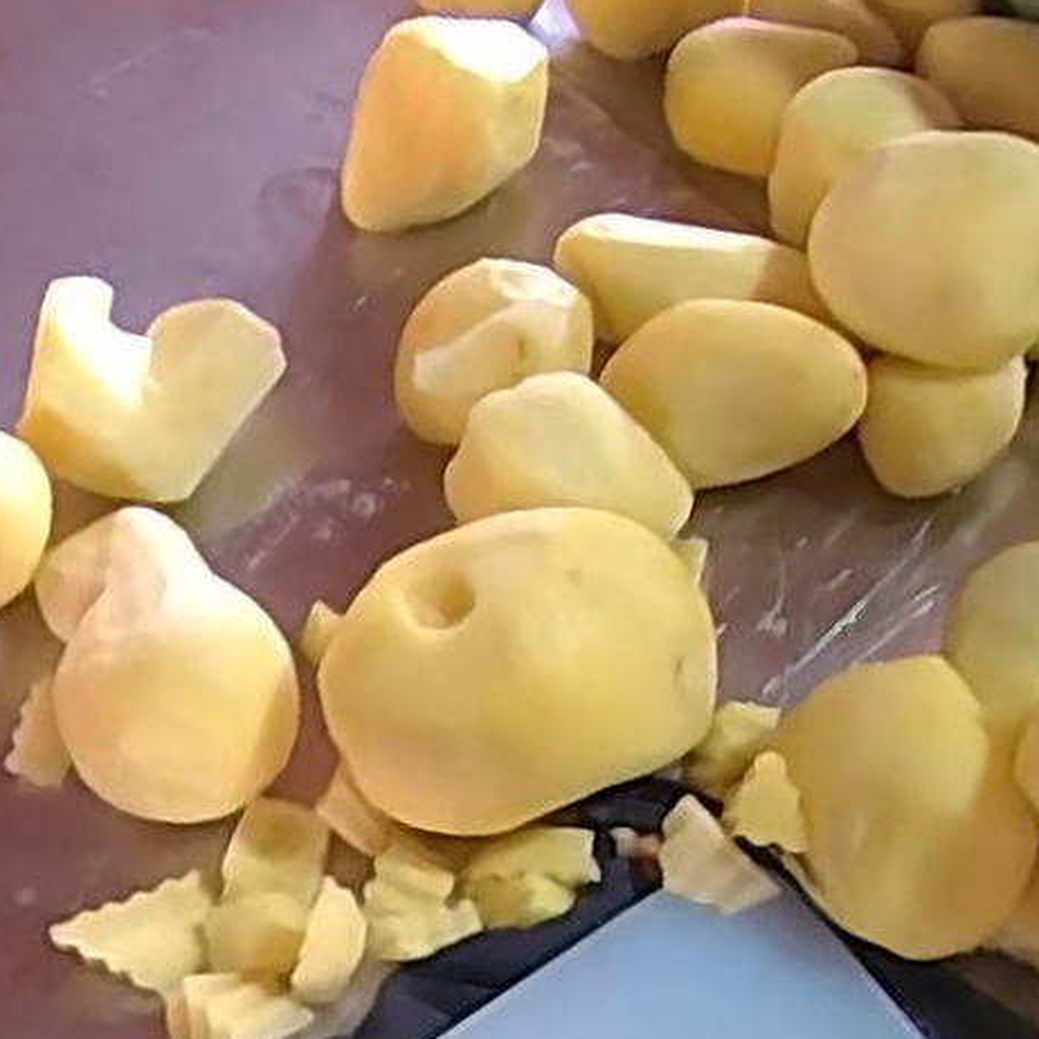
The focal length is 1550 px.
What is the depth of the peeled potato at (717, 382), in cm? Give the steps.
Edge pixels: (599, 382), (868, 382)
Actual span ≈ 8.2 cm
Apparent span = 868 - 599 = 269 px
Distance from the camera = focal length × actual span / apparent span = 1550 × 8.2 / 269 = 47.2 cm
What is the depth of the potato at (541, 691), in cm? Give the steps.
Edge pixels: (317, 673), (716, 673)
Actual span ≈ 10.4 cm
Apparent span = 716 - 317 = 399 px
Distance from the camera = focal length × actual span / apparent span = 1550 × 10.4 / 399 = 40.4 cm
